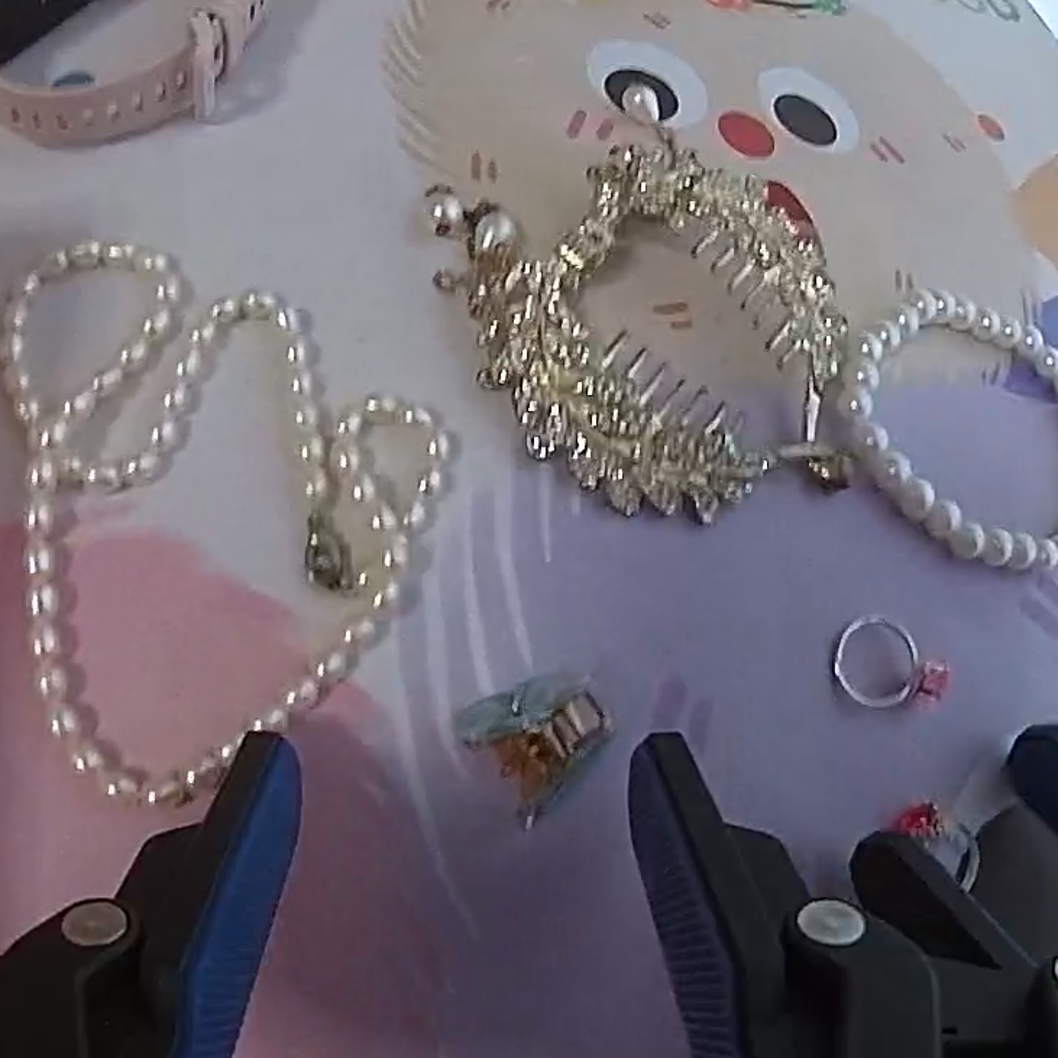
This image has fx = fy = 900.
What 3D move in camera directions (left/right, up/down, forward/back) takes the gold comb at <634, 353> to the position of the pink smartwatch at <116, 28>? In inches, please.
left 4.4 inches, up 3.2 inches, forward 0.3 inches
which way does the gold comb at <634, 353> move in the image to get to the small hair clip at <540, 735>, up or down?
down
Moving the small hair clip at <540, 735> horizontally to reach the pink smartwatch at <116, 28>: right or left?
left
